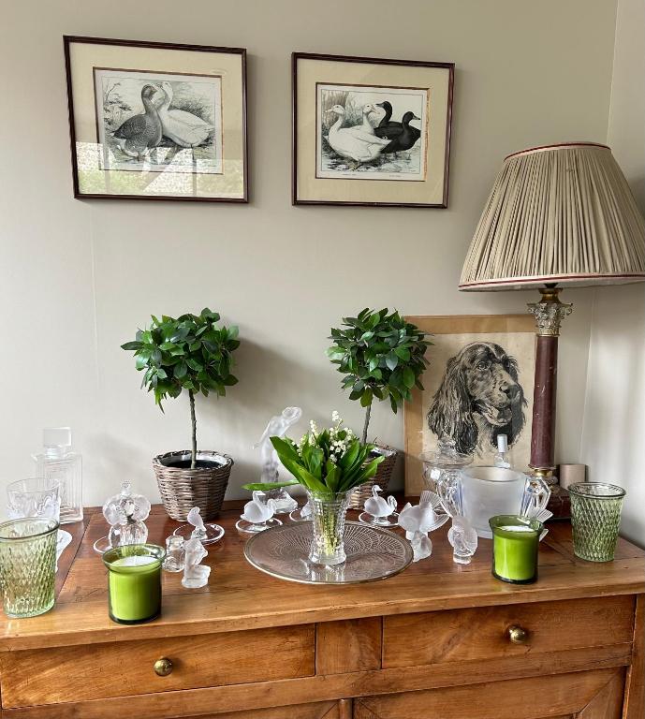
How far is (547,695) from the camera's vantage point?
1.16 m

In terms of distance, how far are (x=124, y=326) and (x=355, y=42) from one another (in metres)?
0.95

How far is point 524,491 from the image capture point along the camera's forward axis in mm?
1317

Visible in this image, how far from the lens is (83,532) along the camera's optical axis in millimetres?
1336

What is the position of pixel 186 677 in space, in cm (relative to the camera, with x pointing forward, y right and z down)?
(101, -24, 57)

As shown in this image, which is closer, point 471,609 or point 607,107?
point 471,609

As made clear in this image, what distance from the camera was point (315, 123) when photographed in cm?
148

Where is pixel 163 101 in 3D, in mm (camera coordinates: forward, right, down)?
(1409, -395, -640)

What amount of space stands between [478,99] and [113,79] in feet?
3.12

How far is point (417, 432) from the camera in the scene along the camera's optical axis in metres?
1.59

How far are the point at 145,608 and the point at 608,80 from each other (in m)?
1.74

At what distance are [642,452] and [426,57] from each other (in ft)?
3.83

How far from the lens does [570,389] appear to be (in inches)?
65.4

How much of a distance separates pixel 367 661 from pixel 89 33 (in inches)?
60.3

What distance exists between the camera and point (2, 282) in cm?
141

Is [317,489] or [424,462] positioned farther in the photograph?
[424,462]

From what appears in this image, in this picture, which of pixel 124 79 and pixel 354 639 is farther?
pixel 124 79

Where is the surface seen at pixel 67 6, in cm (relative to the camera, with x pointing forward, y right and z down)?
(136, -61, -84)

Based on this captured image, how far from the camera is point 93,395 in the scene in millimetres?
1476

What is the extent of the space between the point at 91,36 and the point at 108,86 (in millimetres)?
119

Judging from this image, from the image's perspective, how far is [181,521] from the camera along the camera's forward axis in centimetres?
139
